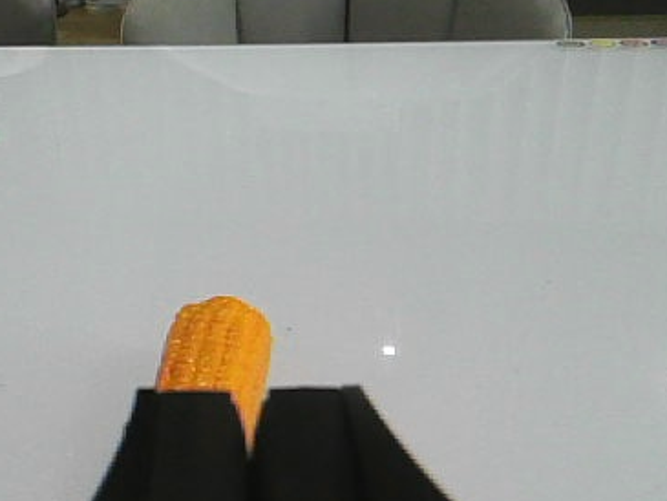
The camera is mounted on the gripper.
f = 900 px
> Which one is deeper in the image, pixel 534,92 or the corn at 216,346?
Pixel 534,92.
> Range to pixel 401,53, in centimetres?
85.7 cm.
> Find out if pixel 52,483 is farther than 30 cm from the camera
Yes.
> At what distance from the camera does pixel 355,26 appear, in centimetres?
104.0 cm.
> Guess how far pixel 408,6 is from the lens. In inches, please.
39.6 in.
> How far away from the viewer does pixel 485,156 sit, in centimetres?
64.4 cm.
